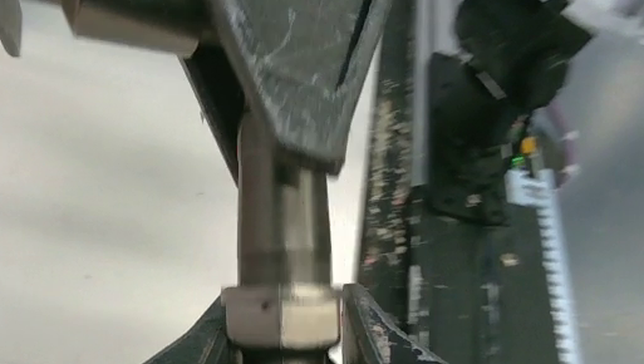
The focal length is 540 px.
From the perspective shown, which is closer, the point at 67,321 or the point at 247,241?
the point at 247,241

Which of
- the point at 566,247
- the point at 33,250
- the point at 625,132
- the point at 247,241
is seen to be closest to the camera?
the point at 247,241

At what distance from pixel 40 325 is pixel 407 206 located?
0.278 m

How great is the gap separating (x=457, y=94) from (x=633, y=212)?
0.197 metres

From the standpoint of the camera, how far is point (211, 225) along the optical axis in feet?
1.248

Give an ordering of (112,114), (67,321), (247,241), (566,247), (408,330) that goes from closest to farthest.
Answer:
(247,241) → (67,321) → (408,330) → (112,114) → (566,247)

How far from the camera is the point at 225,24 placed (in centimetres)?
10.3

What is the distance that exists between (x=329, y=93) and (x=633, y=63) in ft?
2.195

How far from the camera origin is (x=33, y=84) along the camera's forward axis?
1.374 feet

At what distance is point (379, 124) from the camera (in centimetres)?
49.7

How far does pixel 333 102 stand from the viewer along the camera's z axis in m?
0.105

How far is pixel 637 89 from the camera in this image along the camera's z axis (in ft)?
2.040

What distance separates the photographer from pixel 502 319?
0.386 m

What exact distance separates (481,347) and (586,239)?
0.158m

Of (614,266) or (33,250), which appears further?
(614,266)

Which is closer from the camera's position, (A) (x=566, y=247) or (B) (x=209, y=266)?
(B) (x=209, y=266)

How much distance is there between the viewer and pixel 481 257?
41.7 cm

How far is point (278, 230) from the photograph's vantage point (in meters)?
0.103

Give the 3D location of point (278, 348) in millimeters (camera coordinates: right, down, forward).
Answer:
(-8, 31, 98)

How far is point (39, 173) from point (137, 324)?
0.134 m

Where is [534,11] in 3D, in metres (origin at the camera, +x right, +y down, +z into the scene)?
(0.141, -0.112, 0.376)

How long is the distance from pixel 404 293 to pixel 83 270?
8.68 inches

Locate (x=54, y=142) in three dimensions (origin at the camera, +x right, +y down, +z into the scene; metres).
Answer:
(-0.195, -0.029, 0.391)
